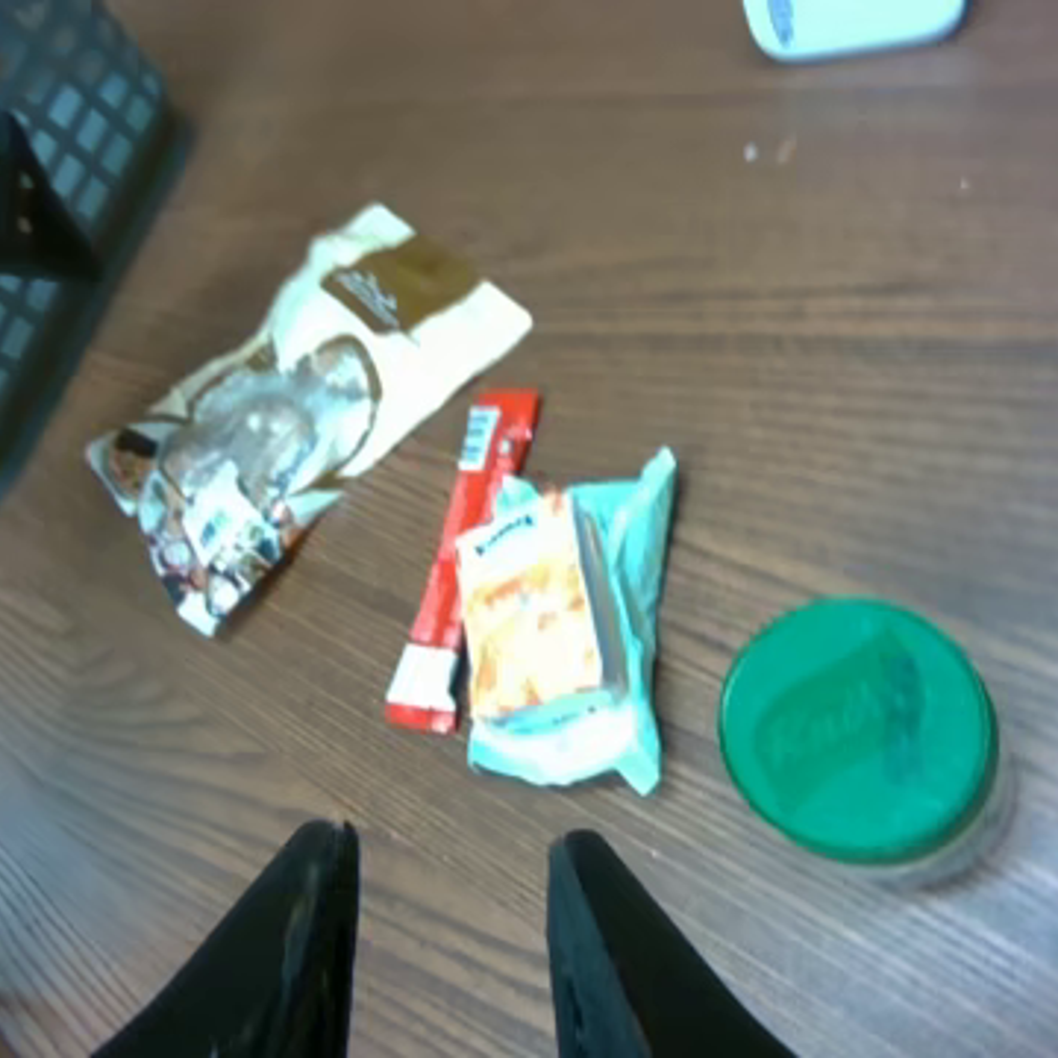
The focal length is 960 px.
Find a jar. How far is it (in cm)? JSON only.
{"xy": [862, 736], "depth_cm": 23.5}
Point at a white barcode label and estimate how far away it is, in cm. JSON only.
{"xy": [483, 415], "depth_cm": 44.1}
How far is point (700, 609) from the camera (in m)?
0.358
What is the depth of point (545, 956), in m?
0.338
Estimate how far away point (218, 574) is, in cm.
47.2
